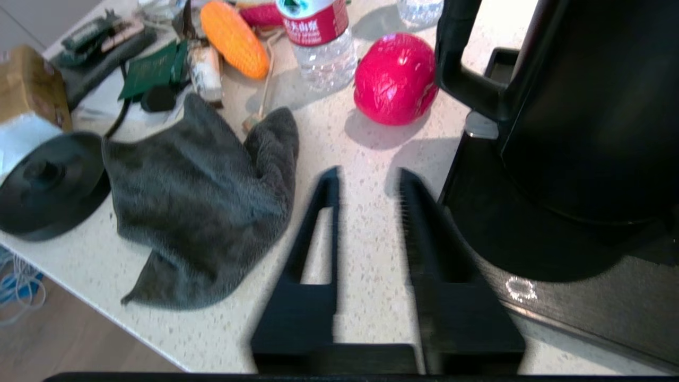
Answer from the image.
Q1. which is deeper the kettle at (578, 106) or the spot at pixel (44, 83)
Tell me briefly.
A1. Farther: the spot at pixel (44, 83)

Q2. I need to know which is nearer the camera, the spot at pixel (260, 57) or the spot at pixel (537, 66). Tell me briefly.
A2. Closer: the spot at pixel (537, 66)

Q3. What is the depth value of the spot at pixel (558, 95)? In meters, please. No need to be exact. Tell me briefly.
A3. 0.20 m or so.

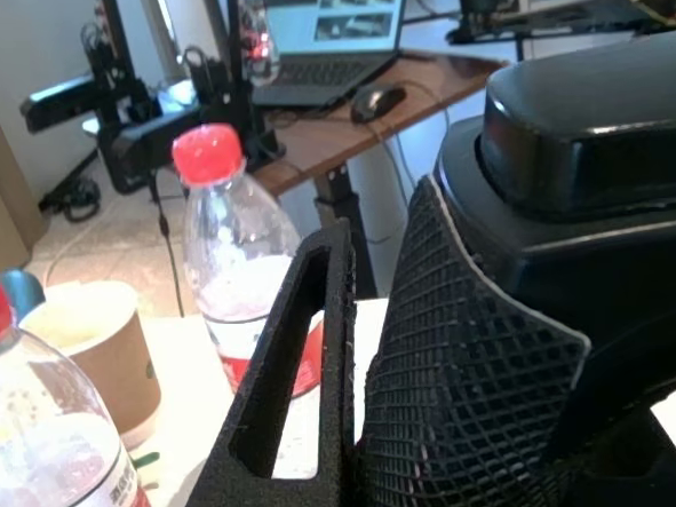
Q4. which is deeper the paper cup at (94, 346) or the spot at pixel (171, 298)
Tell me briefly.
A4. Farther: the spot at pixel (171, 298)

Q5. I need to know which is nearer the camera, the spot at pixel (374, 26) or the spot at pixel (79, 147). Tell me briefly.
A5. Closer: the spot at pixel (374, 26)

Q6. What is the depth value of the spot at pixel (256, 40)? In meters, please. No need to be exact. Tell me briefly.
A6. 0.96 m or so.

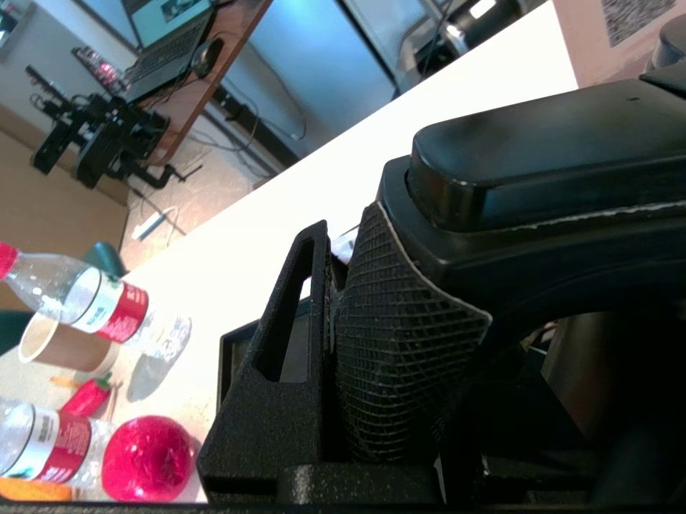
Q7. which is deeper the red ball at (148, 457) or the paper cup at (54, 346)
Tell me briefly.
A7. Farther: the paper cup

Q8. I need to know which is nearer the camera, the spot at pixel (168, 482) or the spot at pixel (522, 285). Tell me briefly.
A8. Closer: the spot at pixel (522, 285)

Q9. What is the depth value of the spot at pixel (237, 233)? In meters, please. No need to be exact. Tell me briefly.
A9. 0.57 m or so.

